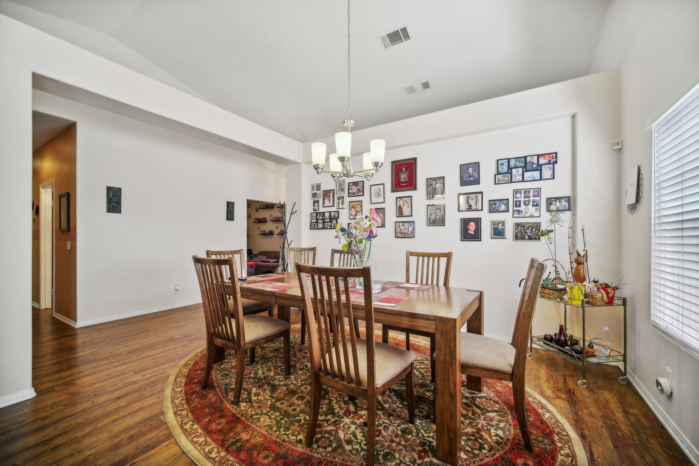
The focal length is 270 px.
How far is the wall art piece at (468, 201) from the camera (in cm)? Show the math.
Edges: (458, 201), (482, 201)
Physical span ~ 29.4 cm
Apparent span = 482 - 458 = 24 px
Depth = focal length * physical span / apparent span = 270 * 29.4 / 24 = 330.8 cm
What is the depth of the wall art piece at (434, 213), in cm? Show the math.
Edges: (436, 204), (435, 226)
Physical span ~ 27.8 cm
Apparent span = sqrt((436 - 435)**2 + (226 - 204)**2) = 22 px
Depth = focal length * physical span / apparent span = 270 * 27.8 / 22 = 341.2 cm
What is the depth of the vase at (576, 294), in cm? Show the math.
Edges: (575, 283), (576, 305)
Physical span ~ 18.8 cm
Apparent span = sqrt((576 - 575)**2 + (305 - 283)**2) = 22 px
Depth = focal length * physical span / apparent span = 270 * 18.8 / 22 = 230.7 cm
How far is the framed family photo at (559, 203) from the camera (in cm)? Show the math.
Edges: (546, 205), (570, 203)
Physical span ~ 25.3 cm
Apparent span = sqrt((570 - 546)**2 + (205 - 203)**2) = 24 px
Depth = focal length * physical span / apparent span = 270 * 25.3 / 24 = 284.6 cm
